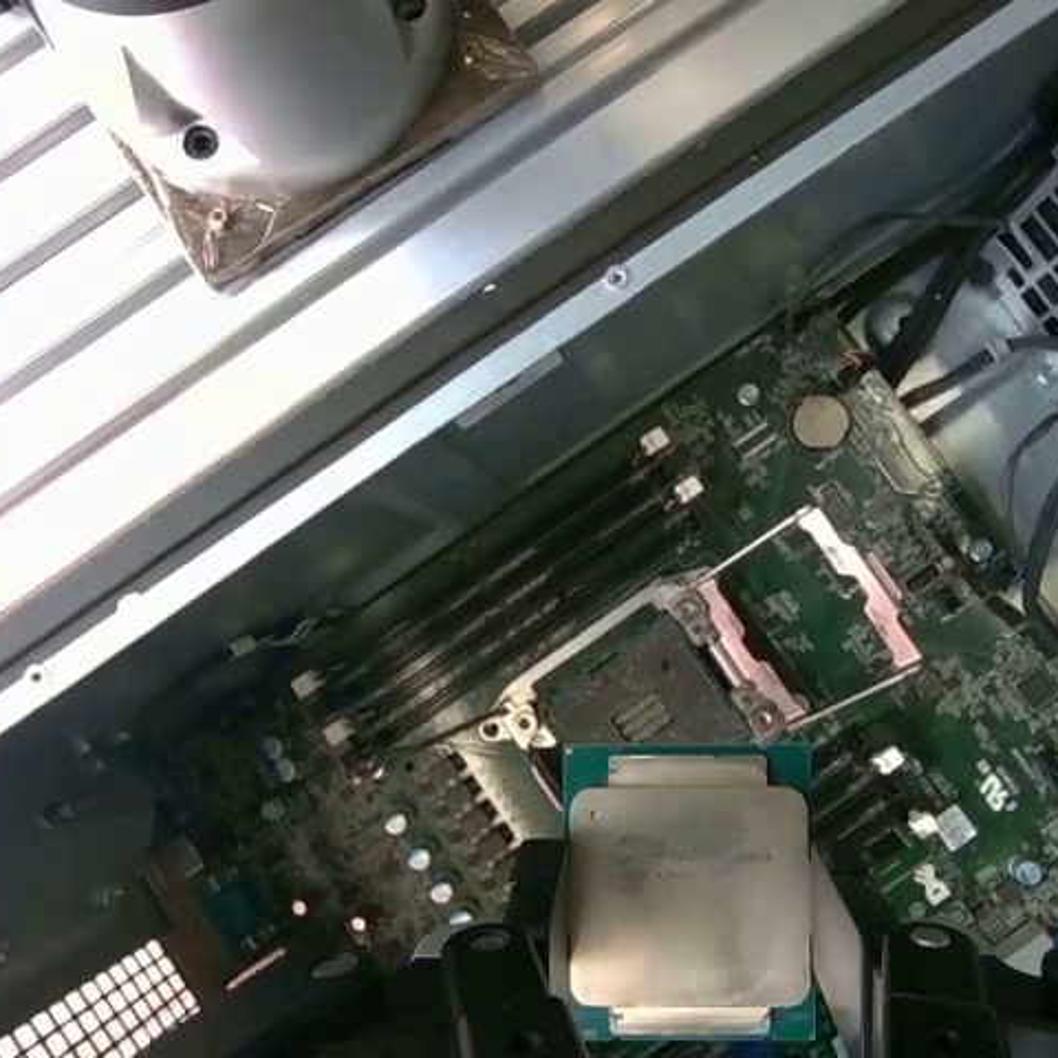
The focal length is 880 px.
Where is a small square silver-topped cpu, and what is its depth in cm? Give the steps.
Location: (691, 876)
Edges: (689, 785), (689, 1008)
Span in the image = 1008 - 785 = 223 px
True span: about 3.8 cm
Distance = focal length * true span / span in the image = 880 * 3.8 / 223 = 15.0 cm
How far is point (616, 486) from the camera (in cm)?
31.7
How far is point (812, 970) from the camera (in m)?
0.15
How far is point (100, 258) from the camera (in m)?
0.35
